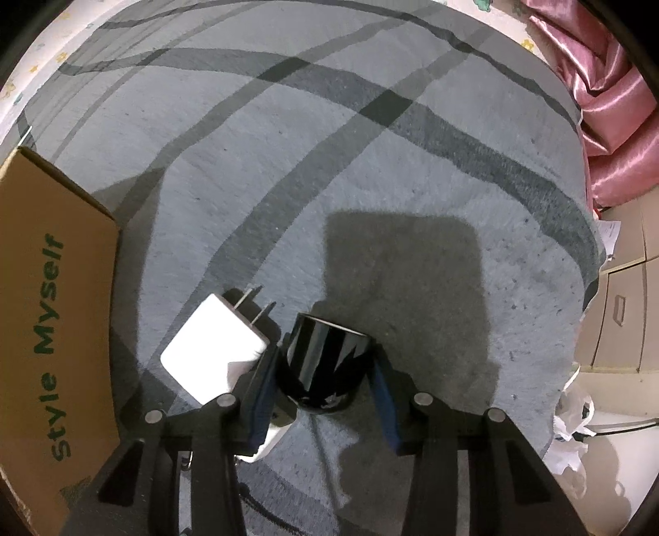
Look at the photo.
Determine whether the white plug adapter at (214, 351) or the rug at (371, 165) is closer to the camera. white plug adapter
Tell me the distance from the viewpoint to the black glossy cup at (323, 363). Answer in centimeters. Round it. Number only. 10
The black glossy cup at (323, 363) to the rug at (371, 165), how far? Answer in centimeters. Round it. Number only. 13
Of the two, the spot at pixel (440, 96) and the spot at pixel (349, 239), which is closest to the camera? spot at pixel (349, 239)
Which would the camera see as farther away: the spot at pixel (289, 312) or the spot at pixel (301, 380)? spot at pixel (289, 312)
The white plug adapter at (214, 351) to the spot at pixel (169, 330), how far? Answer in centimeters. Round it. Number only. 4
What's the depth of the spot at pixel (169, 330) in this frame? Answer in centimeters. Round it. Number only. 13
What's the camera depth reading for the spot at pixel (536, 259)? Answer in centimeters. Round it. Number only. 13
